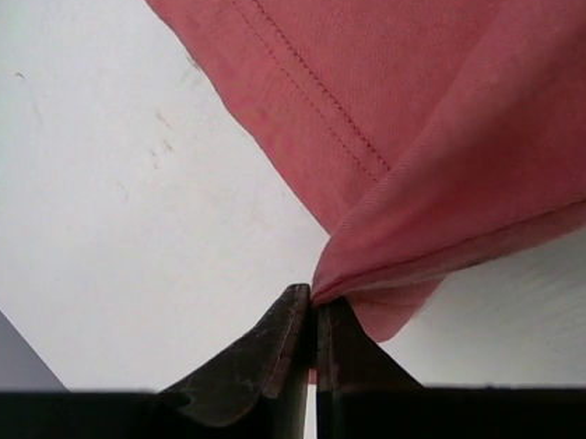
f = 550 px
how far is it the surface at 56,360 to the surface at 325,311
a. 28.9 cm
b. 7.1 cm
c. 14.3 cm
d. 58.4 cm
a
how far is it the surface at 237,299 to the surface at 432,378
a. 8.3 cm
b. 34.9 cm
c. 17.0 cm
a
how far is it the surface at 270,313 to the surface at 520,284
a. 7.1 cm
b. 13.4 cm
a
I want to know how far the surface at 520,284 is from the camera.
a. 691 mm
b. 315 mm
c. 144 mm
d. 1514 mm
c
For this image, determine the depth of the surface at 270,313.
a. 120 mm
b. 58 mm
a
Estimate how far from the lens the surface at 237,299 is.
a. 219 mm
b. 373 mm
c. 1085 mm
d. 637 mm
a
